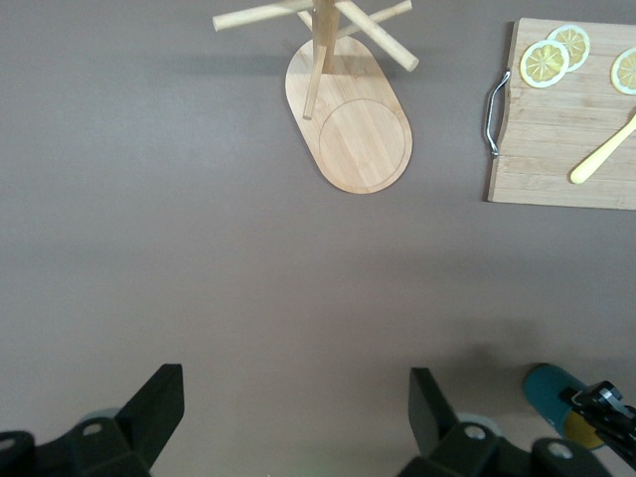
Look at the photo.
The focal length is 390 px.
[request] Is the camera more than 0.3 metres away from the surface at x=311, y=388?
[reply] Yep.
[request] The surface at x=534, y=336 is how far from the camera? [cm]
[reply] Roughly 60.6 centimetres from the viewpoint.
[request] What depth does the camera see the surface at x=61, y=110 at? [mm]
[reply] Maybe 531 millimetres.
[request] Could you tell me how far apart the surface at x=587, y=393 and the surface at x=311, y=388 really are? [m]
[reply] About 0.376 metres.
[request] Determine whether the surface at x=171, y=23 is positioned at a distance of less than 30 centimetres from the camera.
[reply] Nope.
